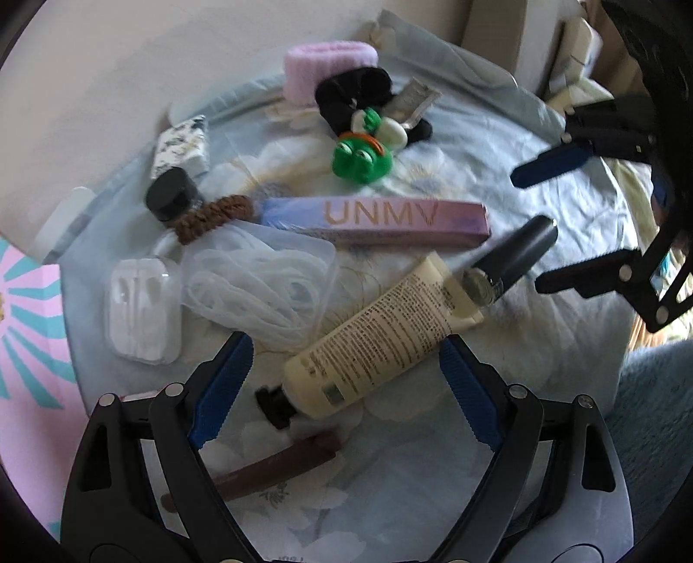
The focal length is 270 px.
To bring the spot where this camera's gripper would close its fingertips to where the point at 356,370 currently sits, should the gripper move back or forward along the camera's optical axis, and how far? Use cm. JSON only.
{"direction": "back", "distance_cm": 2.6}

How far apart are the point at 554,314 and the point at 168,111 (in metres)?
0.327

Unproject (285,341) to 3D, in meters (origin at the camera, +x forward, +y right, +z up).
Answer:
(0.123, -0.031, -0.032)

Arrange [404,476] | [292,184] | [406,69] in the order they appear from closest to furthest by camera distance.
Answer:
[404,476], [292,184], [406,69]

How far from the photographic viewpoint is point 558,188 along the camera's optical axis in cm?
16.7

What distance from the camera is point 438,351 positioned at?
120mm

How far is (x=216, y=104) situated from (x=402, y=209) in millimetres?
197

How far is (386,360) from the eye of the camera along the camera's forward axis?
10.6cm

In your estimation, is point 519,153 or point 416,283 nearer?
point 416,283

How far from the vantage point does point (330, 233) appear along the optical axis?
0.135 m

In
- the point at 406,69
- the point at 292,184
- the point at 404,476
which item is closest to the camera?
the point at 404,476

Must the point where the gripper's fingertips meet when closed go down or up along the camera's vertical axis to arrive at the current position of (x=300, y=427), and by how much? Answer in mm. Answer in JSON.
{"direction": "down", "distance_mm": 36}

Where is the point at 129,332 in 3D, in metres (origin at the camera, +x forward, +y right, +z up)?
(0.113, -0.127, -0.033)

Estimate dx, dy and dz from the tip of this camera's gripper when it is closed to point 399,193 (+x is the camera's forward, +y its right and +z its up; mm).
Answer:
(27, 32, 86)

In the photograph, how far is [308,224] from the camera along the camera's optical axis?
133 millimetres

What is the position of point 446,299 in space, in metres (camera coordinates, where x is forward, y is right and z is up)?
(0.113, 0.044, -0.011)

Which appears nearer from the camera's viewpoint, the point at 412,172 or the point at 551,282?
the point at 551,282

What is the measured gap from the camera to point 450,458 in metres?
0.100

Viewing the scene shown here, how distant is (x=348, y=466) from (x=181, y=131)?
0.271 meters

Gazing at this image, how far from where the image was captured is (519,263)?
0.117m

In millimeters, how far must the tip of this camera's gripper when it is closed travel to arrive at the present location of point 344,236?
55

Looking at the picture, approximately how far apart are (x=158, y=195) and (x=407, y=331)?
0.540ft

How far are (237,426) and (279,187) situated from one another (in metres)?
0.144

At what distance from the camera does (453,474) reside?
9.6 centimetres

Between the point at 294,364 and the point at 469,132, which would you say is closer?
the point at 294,364

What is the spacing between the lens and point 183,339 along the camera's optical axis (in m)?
0.124

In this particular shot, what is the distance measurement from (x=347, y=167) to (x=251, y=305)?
9.6 cm
